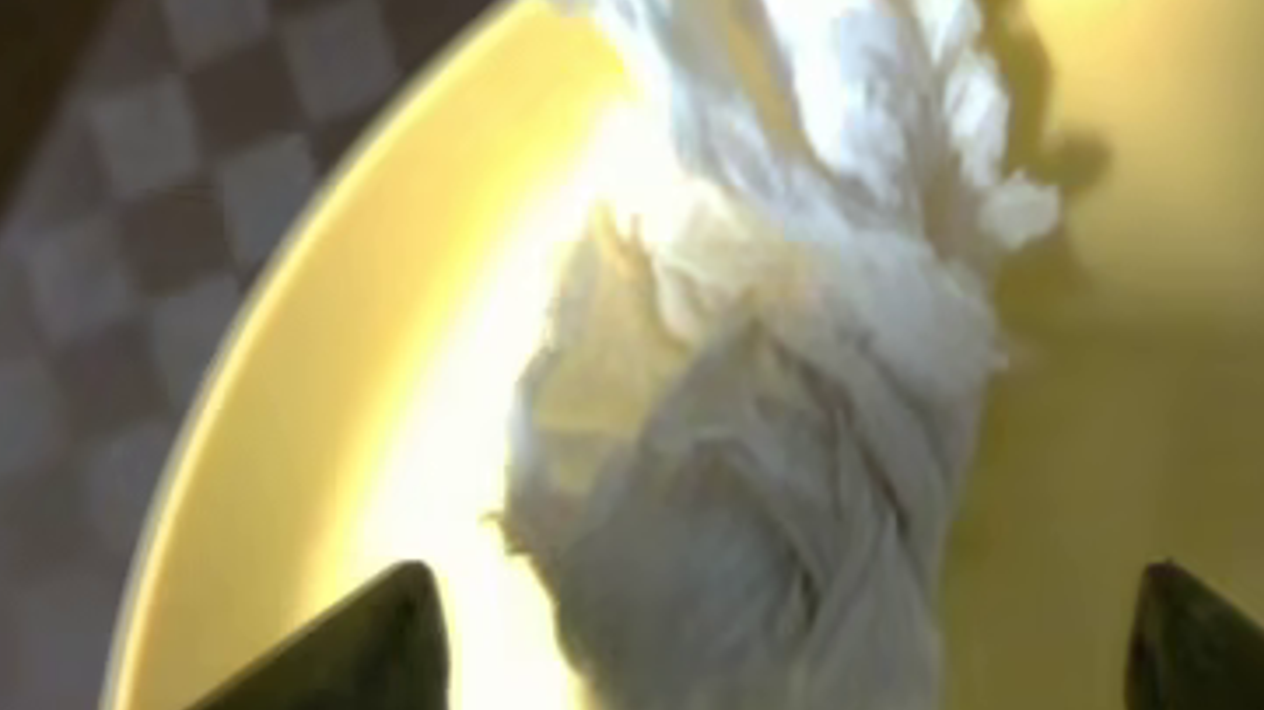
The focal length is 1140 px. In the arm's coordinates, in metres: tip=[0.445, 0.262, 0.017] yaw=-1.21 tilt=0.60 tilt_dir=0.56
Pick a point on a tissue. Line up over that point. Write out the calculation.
Tissue: at (758, 375)
Spot straight below the gripper: (771, 667)
Gap right in the image: about -0.001 m
Gap up in the image: about 0.024 m
Image right, in the arm's axes = (cos(yaw), sin(yaw)) = (cos(-1.21), sin(-1.21)) = (0.353, -0.936)
Image up, in the arm's axes = (-sin(yaw), cos(yaw)) = (0.936, 0.353)
Move = gap right * image right + gap up * image up = -0.001 * (0.353, -0.936) + 0.024 * (0.936, 0.353) = (0.022, 0.009) m
Goal = tip + move = (0.445, 0.262) + (0.022, 0.009) = (0.467, 0.271) m
Length of the move = sqrt(0.022^2 + 0.009^2) = 0.024 m
Lined up before the move (within 0.02 m)? 0.024 >= 0.02, so no
